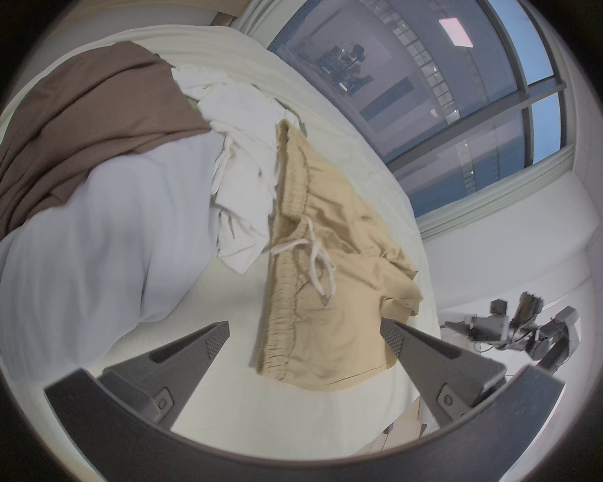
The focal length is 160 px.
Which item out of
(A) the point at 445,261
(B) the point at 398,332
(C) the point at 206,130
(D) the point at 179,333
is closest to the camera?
(B) the point at 398,332

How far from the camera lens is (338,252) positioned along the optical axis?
0.832ft

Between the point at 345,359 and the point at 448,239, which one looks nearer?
the point at 345,359

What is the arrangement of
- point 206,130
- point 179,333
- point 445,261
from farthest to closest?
point 445,261 → point 206,130 → point 179,333

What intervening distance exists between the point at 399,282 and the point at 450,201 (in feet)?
6.09

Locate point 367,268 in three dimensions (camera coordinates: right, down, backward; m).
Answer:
(0.128, 0.052, -0.309)

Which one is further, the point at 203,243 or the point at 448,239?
the point at 448,239

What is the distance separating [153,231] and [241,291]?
93mm

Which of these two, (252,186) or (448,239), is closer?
(252,186)

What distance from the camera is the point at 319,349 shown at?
0.18 metres

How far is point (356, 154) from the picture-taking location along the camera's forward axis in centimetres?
59.6

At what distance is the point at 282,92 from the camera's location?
378mm

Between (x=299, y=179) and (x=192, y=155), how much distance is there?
0.389 ft

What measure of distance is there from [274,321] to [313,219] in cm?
12.7

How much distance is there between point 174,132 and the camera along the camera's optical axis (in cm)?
11.4

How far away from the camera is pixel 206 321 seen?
4.66 inches

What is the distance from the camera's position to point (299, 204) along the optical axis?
0.19 meters

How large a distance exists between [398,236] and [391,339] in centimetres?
59.4

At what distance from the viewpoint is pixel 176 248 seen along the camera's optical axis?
0.352 ft

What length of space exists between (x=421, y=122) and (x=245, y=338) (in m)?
1.62

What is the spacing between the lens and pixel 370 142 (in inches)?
46.58

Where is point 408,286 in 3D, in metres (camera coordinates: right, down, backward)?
(0.249, 0.103, -0.337)

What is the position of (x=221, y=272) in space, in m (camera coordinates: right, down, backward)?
(-0.077, 0.029, -0.144)
